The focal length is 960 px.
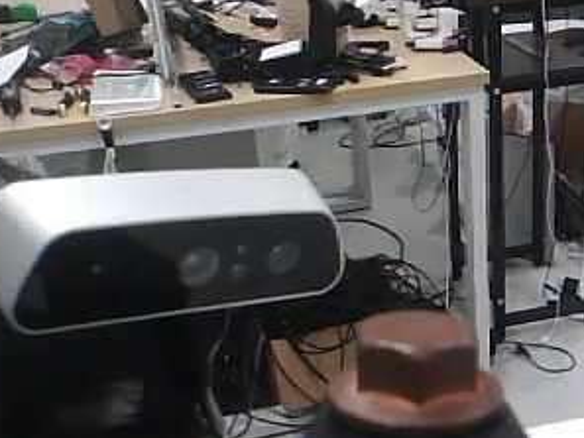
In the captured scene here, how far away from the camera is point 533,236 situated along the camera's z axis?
2516 mm

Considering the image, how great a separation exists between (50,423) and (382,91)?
158.8 cm

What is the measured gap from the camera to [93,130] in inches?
67.77

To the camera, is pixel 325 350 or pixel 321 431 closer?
pixel 321 431

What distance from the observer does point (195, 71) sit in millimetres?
1900

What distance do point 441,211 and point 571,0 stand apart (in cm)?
103.2

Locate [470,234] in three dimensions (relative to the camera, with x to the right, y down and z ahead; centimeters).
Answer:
(37.0, 3.3, 196.9)

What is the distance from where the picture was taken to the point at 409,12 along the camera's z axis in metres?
1.96

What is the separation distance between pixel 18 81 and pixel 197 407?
1.81 metres

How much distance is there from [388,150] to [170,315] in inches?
126.93

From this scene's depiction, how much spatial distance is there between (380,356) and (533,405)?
1.98 m

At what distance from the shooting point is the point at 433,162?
3252 millimetres

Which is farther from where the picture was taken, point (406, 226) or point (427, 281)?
point (406, 226)

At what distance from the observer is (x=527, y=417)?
1.95 m

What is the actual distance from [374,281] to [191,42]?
2.176 feet

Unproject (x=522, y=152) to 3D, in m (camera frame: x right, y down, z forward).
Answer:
(0.588, -0.171, 2.415)

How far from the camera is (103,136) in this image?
5.645 ft

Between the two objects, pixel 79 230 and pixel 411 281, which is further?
pixel 411 281

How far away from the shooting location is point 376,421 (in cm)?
9.8

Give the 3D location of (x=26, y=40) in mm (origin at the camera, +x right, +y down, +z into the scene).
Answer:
(-562, -384, 2154)

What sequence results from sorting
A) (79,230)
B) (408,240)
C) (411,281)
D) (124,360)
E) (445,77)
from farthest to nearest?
(408,240), (411,281), (445,77), (124,360), (79,230)

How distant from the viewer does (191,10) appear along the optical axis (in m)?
2.29

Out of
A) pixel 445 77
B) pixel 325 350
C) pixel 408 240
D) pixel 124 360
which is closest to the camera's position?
pixel 124 360
